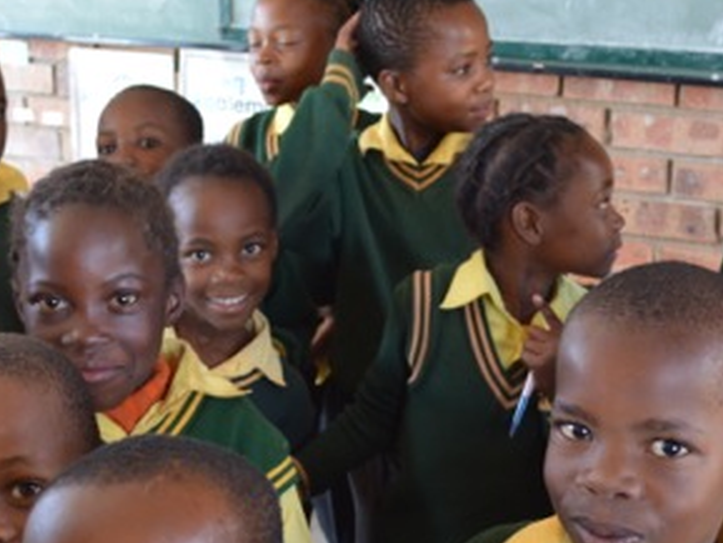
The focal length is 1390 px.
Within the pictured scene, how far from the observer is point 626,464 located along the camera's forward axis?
51.7 inches

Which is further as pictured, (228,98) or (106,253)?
(228,98)

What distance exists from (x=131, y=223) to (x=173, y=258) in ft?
0.35

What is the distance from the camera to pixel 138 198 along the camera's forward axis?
1.86 meters

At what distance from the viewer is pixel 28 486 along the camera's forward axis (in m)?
1.40

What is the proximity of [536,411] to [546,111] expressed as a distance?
69.7 inches

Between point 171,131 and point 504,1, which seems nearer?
point 171,131

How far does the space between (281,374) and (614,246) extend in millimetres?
552

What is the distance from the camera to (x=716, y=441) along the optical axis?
52.3 inches

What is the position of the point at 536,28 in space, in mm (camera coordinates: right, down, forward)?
(437, -608, 3595)

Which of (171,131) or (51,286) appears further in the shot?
(171,131)

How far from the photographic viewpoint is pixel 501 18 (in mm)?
3646

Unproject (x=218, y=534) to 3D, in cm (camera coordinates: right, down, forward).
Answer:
(-12, 21, 111)

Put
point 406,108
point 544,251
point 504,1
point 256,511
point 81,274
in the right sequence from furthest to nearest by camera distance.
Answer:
point 504,1
point 406,108
point 544,251
point 81,274
point 256,511

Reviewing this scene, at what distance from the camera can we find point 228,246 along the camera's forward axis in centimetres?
225

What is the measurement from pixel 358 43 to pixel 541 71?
900 millimetres

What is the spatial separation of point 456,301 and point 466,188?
26 centimetres

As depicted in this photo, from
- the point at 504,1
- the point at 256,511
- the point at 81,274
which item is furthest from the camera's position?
the point at 504,1

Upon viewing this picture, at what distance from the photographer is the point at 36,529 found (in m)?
1.10

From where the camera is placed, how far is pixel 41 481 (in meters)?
1.40

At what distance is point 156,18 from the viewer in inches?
169

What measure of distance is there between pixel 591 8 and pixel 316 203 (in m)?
1.17

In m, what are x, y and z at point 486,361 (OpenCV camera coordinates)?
(0.18, 0.13, 2.04)
